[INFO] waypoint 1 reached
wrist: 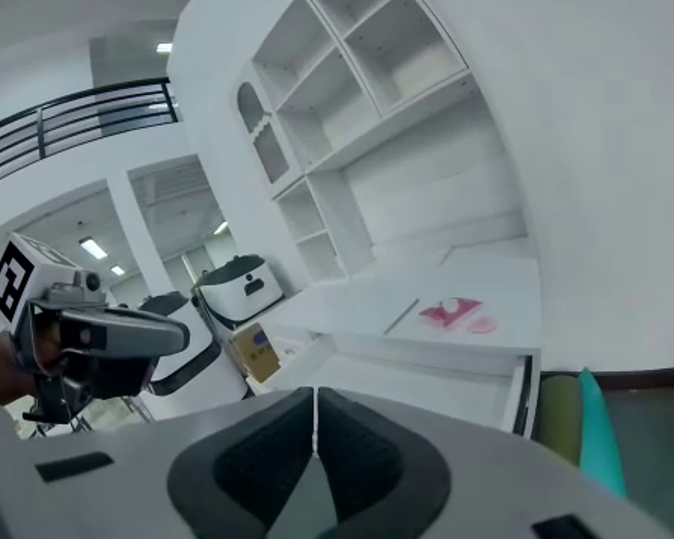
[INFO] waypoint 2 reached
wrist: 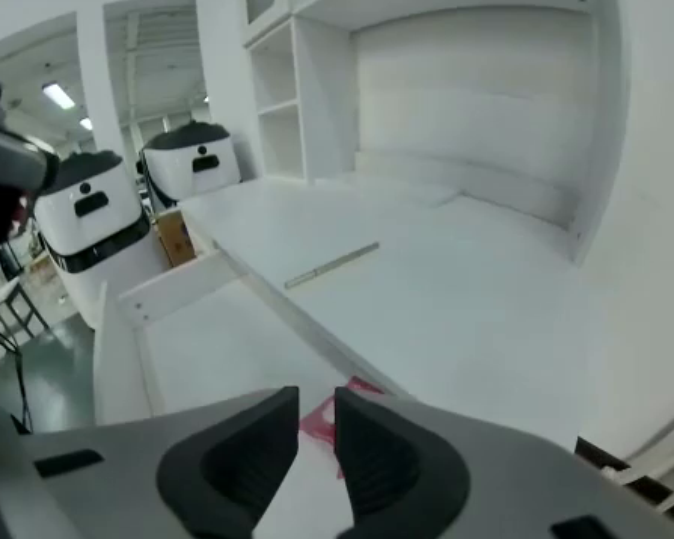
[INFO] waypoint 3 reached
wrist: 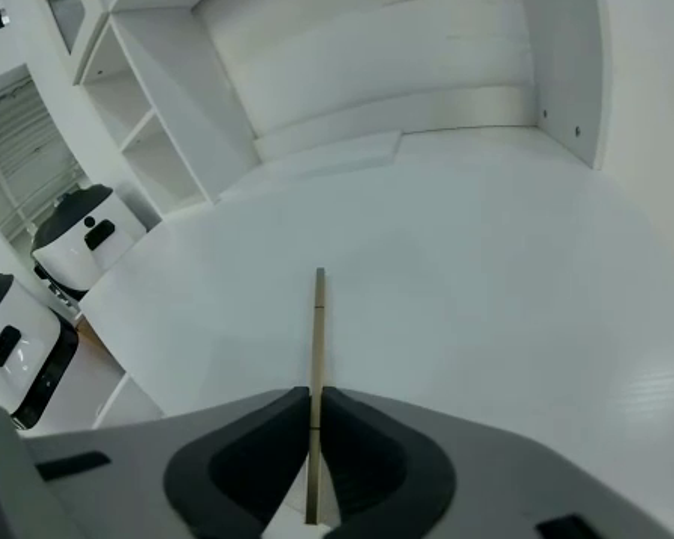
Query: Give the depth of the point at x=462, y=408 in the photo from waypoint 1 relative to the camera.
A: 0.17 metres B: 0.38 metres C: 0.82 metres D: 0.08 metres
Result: B: 0.38 metres
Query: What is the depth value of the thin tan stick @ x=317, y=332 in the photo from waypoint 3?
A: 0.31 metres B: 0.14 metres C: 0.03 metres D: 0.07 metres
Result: B: 0.14 metres
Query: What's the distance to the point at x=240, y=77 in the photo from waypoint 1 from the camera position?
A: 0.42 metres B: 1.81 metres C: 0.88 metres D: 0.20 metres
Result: C: 0.88 metres
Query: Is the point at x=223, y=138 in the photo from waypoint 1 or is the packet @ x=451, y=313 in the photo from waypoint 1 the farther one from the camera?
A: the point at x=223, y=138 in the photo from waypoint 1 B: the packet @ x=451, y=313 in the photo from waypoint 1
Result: A: the point at x=223, y=138 in the photo from waypoint 1
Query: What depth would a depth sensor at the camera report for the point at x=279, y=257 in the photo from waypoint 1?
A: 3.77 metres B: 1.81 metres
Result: B: 1.81 metres
